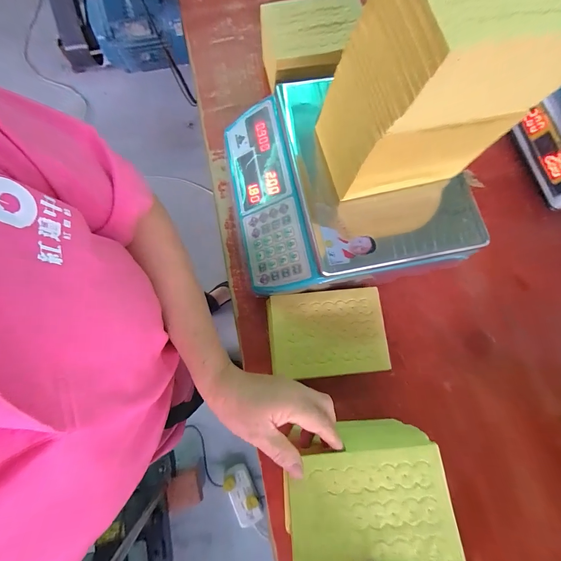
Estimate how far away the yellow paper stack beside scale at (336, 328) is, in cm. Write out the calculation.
Endpoints: (269, 340), (384, 328)
Physical size ~ 17.1 cm
Size in the image = sqrt((384 - 269)**2 + (340 - 328)**2) = 116 px
Focal length ~ 290 px
Distance = focal length * physical size / size in the image = 290 * 17.1 / 116 = 42.8 cm
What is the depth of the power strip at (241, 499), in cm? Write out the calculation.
Endpoints: (231, 466), (254, 526)
Physical size ~ 25.1 cm
Size in the image = sqrt((254 - 231)**2 + (526 - 466)**2) = 64 px
Distance = focal length * physical size / size in the image = 290 * 25.1 / 64 = 113.7 cm
